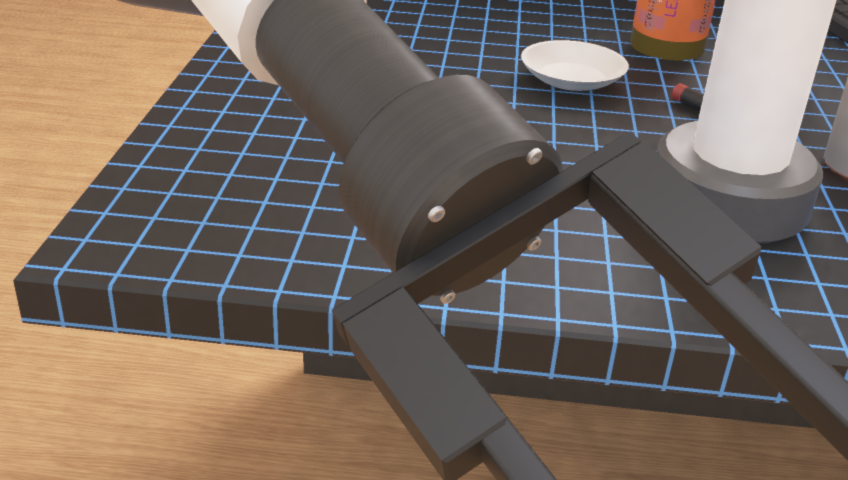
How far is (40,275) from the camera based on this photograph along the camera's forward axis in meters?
0.477

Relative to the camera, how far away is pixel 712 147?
0.533 meters

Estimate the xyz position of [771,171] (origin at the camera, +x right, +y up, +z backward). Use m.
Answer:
(0.189, 0.037, -0.530)

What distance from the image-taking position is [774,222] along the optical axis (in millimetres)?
524

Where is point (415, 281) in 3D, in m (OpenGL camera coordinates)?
(-0.002, -0.012, -0.279)

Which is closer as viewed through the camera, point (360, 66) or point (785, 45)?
point (360, 66)

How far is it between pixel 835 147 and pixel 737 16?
0.152 metres

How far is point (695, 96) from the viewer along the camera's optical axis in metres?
0.675

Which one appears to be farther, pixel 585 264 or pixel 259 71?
pixel 585 264

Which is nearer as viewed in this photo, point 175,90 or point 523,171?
point 523,171

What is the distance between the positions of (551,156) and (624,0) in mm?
629

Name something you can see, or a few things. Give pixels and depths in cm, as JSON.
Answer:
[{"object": "bowl", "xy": [574, 64], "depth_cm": 72.9}]

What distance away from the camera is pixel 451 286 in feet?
1.004

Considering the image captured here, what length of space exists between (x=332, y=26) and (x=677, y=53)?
494 millimetres

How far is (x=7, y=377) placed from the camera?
53.46 inches

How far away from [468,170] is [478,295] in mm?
216

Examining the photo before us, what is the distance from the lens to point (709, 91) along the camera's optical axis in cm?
52.8

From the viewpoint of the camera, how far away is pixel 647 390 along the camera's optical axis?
1348 mm
